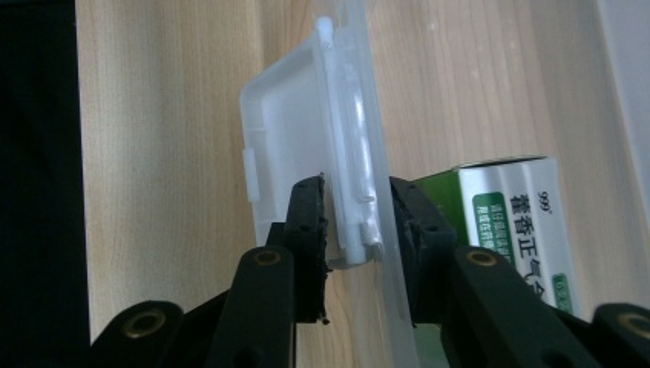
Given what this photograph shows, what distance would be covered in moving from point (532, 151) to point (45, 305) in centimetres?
30.1

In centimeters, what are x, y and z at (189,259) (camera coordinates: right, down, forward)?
(-6.8, 3.8, 16.8)

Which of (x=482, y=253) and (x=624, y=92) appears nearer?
(x=482, y=253)

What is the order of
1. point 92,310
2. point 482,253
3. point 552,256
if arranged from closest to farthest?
point 482,253 → point 552,256 → point 92,310

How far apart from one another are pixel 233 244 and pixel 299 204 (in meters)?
0.097

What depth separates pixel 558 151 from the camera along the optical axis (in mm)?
195

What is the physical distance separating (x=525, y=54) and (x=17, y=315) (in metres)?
0.337

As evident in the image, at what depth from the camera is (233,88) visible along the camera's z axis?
179 millimetres

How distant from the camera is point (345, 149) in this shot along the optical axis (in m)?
0.075

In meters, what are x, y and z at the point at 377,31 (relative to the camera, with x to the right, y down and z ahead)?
(0.031, -0.088, 0.191)

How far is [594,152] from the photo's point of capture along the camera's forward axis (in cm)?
19.7

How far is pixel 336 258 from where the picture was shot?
8.2 centimetres

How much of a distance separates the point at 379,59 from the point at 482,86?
0.063m

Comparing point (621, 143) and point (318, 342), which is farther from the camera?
point (621, 143)

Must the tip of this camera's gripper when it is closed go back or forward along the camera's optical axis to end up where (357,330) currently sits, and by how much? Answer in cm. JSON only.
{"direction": "forward", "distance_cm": 6.1}

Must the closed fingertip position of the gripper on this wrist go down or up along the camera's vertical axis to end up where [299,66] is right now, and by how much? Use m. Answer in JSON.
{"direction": "up", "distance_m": 0.040}

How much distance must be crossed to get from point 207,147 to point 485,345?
0.156 meters

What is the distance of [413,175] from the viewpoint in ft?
0.606

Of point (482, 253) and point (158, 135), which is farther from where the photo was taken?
point (158, 135)

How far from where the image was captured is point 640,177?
199 millimetres

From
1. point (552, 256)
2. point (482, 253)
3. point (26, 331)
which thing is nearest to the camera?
point (482, 253)

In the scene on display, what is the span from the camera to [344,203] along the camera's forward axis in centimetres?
7.5

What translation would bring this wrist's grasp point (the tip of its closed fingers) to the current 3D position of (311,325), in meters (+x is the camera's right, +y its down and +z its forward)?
(-0.015, 0.067, 0.059)

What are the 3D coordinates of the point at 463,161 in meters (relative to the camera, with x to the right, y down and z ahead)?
(0.079, -0.013, 0.189)

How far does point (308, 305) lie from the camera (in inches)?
3.07

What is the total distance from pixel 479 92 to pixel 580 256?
0.364ft

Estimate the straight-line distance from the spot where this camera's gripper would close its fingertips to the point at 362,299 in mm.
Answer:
84
